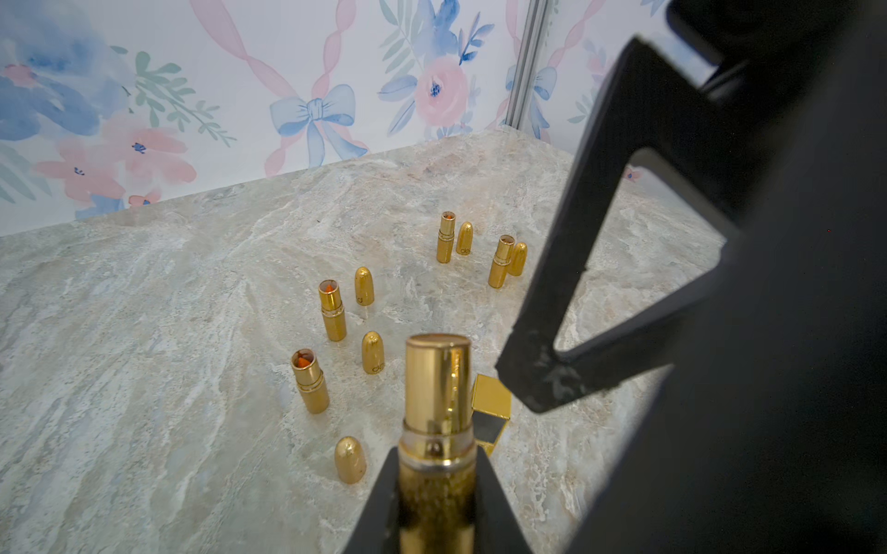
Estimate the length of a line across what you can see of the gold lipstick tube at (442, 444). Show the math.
Real size ≈ 1.8 cm
Edge pixels: (398, 444), (476, 444)
Apparent size = 476 − 398 = 78 px
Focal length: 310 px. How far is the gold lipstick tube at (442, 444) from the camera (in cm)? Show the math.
Distance = focal length × real size / apparent size = 310 × 1.8 / 78 = 7.2 cm
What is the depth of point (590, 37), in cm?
62.2
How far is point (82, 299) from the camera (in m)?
0.304
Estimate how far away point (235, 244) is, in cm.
38.0
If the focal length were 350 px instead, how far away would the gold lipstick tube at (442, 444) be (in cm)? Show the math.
Distance = focal length × real size / apparent size = 350 × 1.8 / 78 = 8.1 cm
